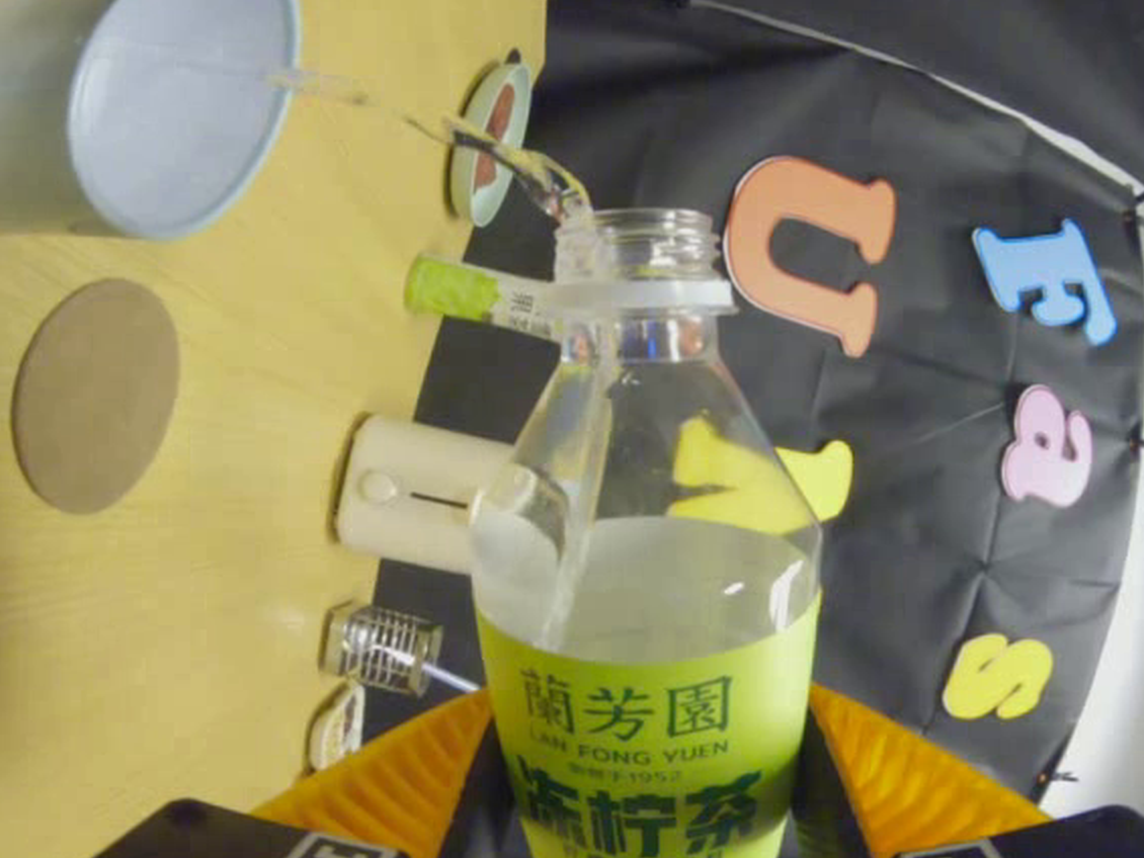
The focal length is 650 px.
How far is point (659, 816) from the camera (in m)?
0.09
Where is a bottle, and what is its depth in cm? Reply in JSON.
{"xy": [648, 543], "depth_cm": 9.5}
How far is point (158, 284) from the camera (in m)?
0.20
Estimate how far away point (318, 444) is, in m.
0.44
